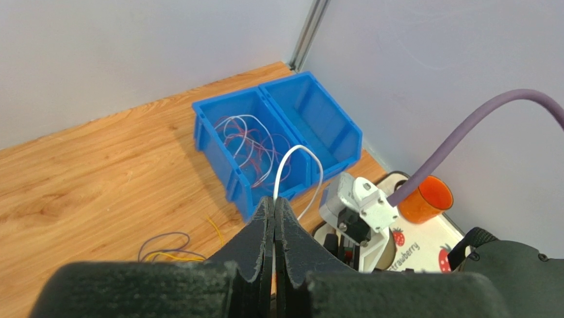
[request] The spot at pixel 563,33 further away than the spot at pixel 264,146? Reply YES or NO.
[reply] NO
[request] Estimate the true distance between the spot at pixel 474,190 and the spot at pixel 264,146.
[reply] 49.0 centimeters
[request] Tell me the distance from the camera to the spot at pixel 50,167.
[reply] 56.8 centimeters
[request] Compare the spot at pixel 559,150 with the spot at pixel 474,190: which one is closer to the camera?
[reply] the spot at pixel 559,150
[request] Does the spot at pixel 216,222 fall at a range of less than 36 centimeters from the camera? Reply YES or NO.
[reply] NO
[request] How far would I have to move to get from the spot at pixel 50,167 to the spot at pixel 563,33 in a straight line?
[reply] 90.8 centimeters
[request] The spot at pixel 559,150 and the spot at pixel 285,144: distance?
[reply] 50.4 centimeters
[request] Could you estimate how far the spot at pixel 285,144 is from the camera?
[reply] 65.4 centimeters
